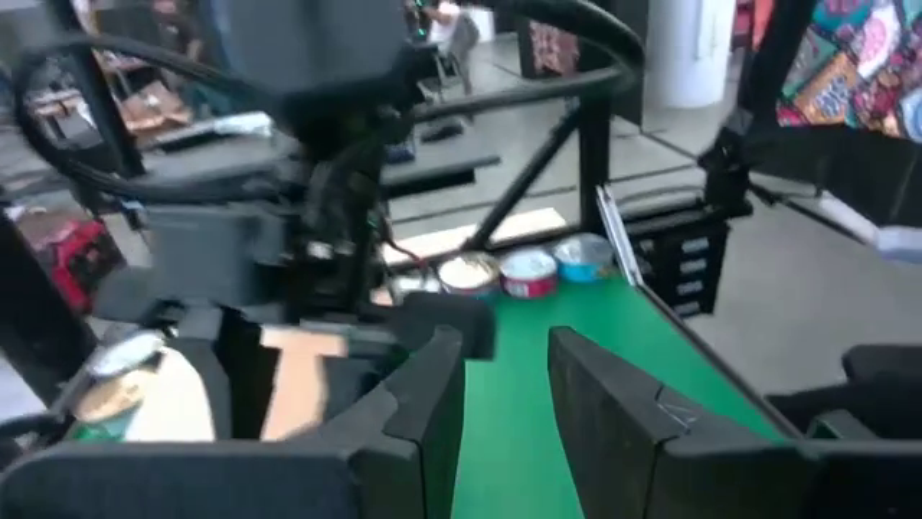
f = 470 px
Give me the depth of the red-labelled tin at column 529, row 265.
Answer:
66.3 cm
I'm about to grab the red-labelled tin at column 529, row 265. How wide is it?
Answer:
7.6 cm
